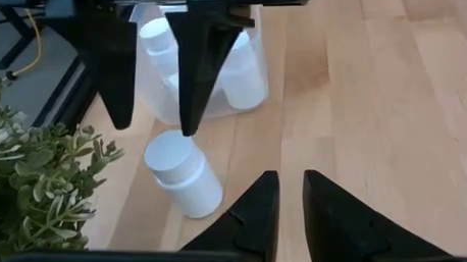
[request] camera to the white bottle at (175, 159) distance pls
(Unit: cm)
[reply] I'd say 22.6 centimeters.
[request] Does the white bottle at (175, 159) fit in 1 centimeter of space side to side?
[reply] no
